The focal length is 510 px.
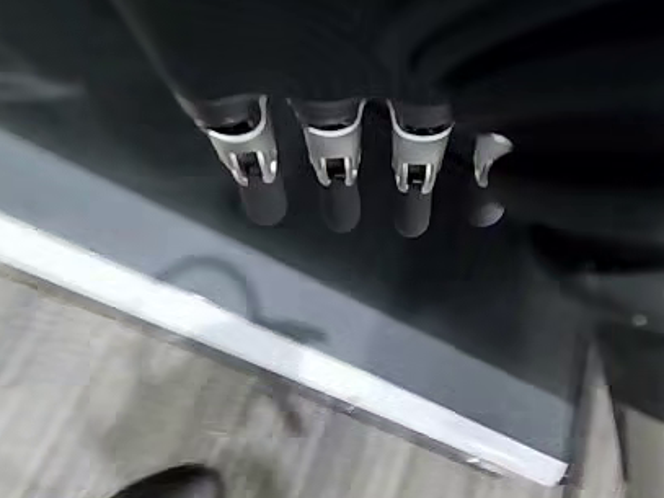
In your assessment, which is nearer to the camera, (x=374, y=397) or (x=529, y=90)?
(x=529, y=90)

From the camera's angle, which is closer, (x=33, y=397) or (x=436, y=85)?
(x=436, y=85)

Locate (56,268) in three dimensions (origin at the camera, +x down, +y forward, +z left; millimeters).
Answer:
(18, 472, 228)

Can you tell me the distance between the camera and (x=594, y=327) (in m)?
0.066

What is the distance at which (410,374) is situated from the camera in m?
0.527

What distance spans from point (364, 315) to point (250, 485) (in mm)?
258

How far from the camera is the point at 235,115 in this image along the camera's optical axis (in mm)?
126

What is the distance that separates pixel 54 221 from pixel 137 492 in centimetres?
29.2

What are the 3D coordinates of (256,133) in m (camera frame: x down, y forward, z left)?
(-0.030, 0.141, 0.019)

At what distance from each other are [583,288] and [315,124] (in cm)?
9.5

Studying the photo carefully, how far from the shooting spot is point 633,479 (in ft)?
0.275

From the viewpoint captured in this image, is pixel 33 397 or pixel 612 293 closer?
pixel 612 293

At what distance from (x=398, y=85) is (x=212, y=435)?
0.602 m

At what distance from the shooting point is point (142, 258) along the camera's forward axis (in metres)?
0.490

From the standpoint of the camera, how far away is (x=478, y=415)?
21.08 inches

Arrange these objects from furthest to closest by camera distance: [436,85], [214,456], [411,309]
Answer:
[214,456]
[411,309]
[436,85]

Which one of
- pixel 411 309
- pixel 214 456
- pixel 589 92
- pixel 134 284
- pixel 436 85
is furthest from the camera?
pixel 214 456

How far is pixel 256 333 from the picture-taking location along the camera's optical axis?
0.496m

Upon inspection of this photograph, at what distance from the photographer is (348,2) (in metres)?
0.068

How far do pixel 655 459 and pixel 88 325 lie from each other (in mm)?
628

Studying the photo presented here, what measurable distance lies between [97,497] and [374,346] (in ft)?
1.095

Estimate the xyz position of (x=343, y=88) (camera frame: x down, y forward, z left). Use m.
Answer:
(-0.028, 0.093, -0.002)

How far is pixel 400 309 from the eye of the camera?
0.546m
